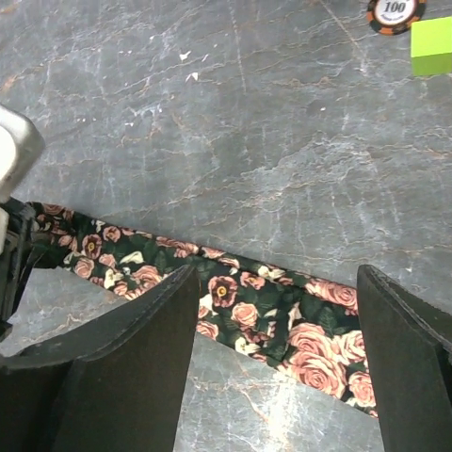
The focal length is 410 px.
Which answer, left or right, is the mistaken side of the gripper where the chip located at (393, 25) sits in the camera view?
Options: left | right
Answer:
left
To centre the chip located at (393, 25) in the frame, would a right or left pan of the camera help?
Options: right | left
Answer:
right
